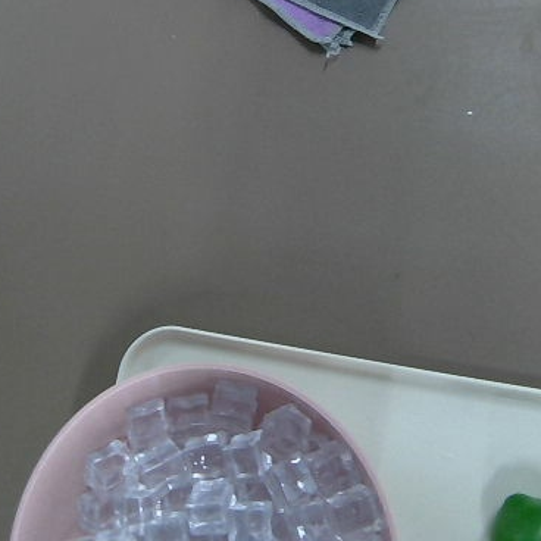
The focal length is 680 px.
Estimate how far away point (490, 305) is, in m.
0.434
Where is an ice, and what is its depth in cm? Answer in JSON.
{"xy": [285, 427], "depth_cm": 37.6}
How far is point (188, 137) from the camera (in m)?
0.492
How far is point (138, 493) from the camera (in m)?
0.380
